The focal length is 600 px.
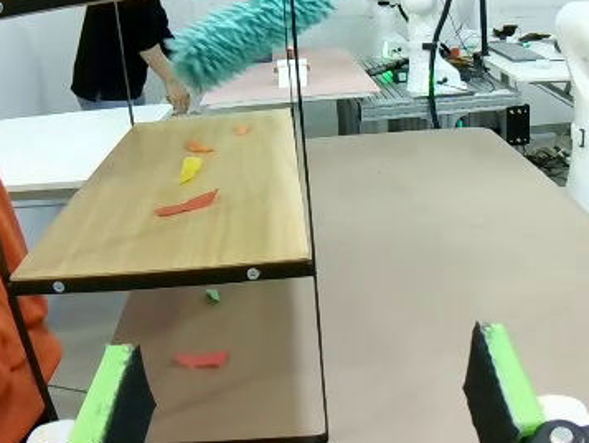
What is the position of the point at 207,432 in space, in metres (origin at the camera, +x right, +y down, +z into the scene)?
(-0.068, 0.169, 0.454)

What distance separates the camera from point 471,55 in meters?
2.44

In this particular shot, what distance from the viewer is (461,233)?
737mm

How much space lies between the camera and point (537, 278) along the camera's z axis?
24.57 inches

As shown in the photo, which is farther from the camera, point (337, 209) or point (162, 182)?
point (337, 209)

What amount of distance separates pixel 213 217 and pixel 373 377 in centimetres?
19.9

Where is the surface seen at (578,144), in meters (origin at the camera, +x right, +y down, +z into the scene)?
(0.514, -0.129, 0.992)

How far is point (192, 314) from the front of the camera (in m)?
0.61

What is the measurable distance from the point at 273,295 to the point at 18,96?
216.4 cm

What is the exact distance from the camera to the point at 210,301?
2.097ft

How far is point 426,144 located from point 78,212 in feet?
2.44

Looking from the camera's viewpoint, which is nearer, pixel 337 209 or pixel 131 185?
pixel 131 185

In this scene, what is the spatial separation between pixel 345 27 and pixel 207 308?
305.2cm

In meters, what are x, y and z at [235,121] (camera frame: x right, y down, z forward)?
(-0.068, -0.115, 0.680)

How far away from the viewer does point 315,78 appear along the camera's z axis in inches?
85.62

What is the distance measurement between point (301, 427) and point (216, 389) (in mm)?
88

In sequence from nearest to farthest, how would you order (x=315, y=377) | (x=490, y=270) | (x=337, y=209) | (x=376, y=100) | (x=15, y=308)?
(x=15, y=308)
(x=315, y=377)
(x=490, y=270)
(x=337, y=209)
(x=376, y=100)

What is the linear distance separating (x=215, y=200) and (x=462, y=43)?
8.420ft

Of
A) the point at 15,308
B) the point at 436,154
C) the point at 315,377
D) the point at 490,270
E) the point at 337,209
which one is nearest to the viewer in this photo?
the point at 15,308

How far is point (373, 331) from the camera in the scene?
1.864 ft

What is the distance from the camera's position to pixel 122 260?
380 millimetres

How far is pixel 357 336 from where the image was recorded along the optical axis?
56.3 centimetres

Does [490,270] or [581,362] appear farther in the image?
[490,270]
